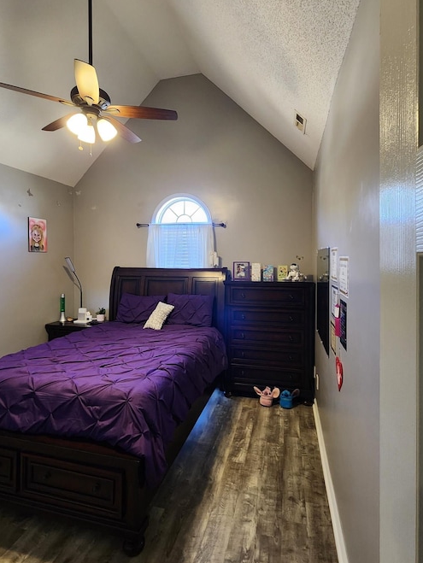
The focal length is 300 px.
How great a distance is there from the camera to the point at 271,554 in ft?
5.32

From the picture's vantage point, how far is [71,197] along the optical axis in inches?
173

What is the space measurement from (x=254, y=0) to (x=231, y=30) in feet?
1.82

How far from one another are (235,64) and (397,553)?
2981 millimetres

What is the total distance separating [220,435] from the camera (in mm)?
2702

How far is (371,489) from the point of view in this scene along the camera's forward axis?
1044 mm

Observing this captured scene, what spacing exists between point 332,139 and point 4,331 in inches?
150

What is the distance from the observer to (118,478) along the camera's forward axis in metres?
1.61

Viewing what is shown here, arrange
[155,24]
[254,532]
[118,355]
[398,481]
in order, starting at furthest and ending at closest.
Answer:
[155,24] > [118,355] > [254,532] > [398,481]

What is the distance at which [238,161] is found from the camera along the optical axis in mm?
3789

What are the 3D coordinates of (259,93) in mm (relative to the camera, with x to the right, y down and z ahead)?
(431, -1697, 2584)

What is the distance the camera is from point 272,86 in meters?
2.22

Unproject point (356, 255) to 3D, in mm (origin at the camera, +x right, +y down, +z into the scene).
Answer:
(609, -117, 1244)

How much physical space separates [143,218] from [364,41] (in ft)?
11.4

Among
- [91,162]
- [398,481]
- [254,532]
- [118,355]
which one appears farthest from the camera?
[91,162]

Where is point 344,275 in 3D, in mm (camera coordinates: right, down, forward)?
(662, -37, 1480)

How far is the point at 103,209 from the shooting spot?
4.33m

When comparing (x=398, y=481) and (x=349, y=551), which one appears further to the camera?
(x=349, y=551)

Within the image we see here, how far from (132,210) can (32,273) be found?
1520 millimetres

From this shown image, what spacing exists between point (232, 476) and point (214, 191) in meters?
3.08

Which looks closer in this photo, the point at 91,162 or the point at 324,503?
the point at 324,503

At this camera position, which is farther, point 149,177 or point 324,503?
point 149,177

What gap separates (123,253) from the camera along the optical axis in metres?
4.30
